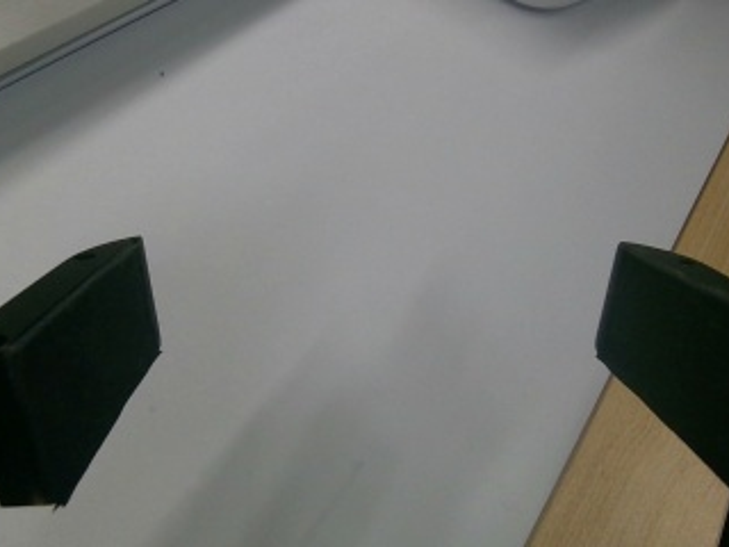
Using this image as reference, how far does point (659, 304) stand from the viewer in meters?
0.084

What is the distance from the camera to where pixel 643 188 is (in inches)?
8.00

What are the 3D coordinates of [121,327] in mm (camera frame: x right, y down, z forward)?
(-43, 9, 85)

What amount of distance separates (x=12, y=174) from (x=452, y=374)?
177 mm

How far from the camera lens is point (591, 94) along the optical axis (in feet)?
0.775

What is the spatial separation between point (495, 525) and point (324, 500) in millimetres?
45

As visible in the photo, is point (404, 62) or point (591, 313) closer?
point (591, 313)

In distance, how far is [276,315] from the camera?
157 millimetres

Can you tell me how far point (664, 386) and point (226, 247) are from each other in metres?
0.134

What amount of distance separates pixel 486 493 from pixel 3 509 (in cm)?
12.3

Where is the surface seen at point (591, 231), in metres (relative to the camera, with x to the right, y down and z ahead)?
(0.084, -0.016, 0.188)

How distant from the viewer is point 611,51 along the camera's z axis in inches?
10.16

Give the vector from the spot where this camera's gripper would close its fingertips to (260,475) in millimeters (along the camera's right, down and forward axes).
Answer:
(-33, 52, 18)

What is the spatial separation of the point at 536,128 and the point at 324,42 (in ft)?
0.364

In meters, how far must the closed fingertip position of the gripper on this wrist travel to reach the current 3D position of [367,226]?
0.072

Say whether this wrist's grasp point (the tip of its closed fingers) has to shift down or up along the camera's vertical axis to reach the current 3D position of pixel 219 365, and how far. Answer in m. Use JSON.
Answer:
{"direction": "down", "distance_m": 0.026}

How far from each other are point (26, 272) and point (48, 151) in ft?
0.193

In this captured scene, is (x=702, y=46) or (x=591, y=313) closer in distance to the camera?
(x=591, y=313)

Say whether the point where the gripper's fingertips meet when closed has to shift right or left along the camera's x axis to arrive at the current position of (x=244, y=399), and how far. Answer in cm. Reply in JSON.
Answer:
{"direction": "left", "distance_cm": 4.0}

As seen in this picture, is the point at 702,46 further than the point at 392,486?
Yes

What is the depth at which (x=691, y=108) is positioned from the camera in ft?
0.776

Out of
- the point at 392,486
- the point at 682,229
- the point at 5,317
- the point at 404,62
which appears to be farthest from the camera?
the point at 404,62

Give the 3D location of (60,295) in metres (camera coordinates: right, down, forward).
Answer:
(-0.046, 0.003, 0.072)

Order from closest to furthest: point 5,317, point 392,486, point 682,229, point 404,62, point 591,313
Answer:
point 5,317 < point 392,486 < point 591,313 < point 682,229 < point 404,62

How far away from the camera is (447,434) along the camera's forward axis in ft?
0.461

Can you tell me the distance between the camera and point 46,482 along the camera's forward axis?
6.6 cm

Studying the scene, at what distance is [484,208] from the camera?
190 mm
